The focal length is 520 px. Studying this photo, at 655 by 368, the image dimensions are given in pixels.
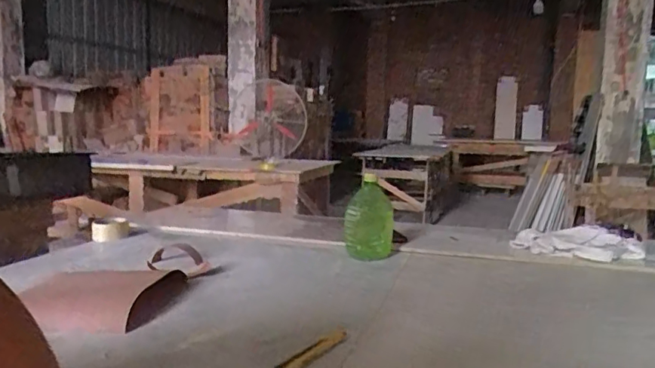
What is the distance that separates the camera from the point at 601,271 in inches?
42.49

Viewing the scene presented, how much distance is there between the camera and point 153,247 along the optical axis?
3.828 feet

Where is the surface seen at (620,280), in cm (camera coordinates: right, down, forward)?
(57.1, 18.9, 101.4)

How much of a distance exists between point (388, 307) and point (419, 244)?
1.390 ft

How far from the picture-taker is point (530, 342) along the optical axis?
2.412 ft

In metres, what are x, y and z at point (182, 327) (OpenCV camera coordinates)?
(-0.208, 0.207, 0.749)

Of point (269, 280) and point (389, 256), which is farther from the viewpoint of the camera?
point (389, 256)

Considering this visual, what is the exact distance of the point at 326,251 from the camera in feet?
3.95

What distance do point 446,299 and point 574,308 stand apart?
0.677 ft

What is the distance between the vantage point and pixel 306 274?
105.1cm

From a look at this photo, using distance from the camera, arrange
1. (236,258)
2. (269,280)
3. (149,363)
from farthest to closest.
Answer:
(236,258)
(269,280)
(149,363)

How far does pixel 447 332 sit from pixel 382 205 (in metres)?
0.45

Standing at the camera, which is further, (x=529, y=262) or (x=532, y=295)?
(x=529, y=262)

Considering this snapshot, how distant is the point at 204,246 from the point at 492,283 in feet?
1.99

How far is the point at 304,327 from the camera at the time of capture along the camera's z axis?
0.76m

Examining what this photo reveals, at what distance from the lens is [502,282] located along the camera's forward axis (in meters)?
1.02

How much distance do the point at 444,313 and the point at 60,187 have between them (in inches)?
60.68

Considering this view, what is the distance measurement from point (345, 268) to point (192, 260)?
1.023 feet

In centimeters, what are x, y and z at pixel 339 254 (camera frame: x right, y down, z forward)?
(2.6, 15.8, 116.9)

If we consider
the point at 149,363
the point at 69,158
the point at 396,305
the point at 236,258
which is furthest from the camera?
the point at 69,158

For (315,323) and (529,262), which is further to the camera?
(529,262)

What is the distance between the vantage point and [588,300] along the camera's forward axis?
90.2 centimetres

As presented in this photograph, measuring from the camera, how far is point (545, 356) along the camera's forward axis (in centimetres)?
67.9
